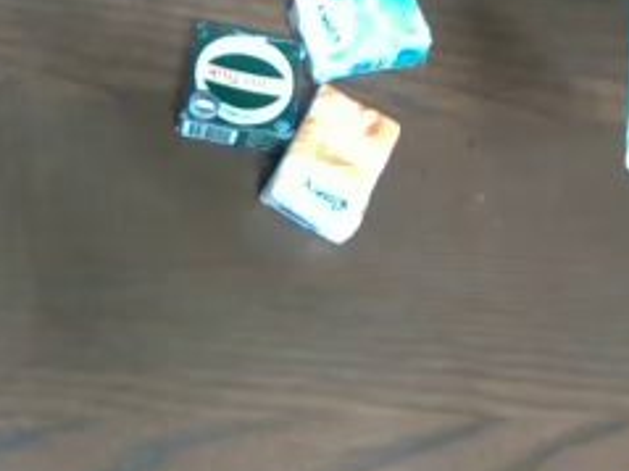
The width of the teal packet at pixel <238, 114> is 60 mm.
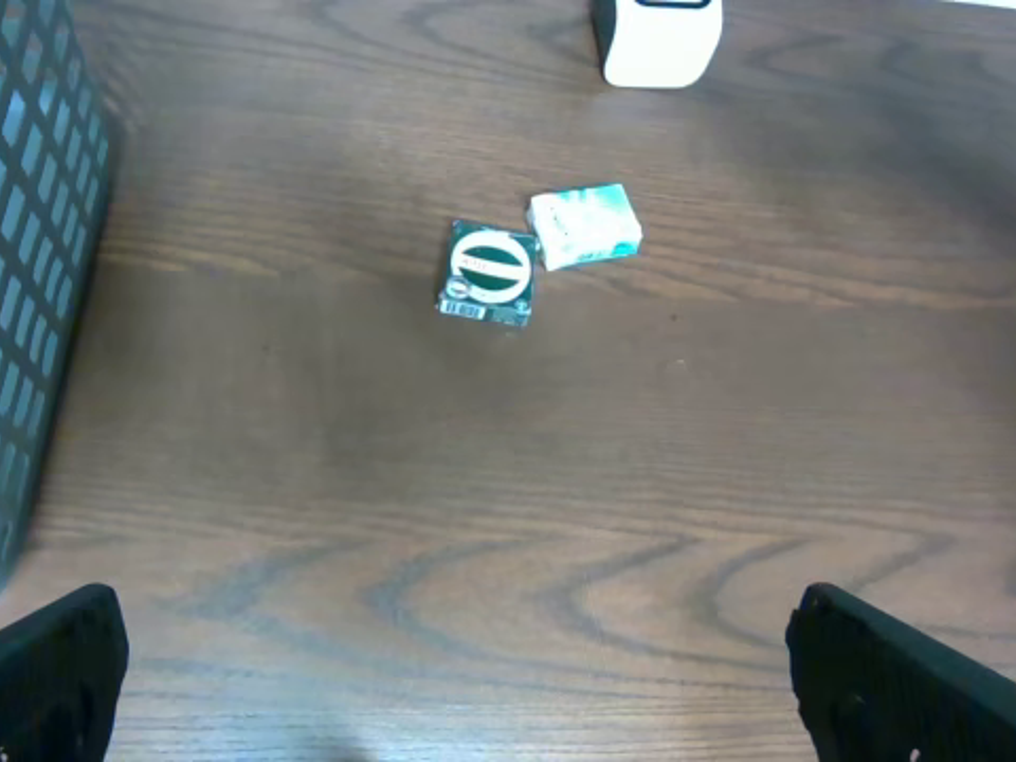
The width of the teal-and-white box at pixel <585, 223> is 53 mm.
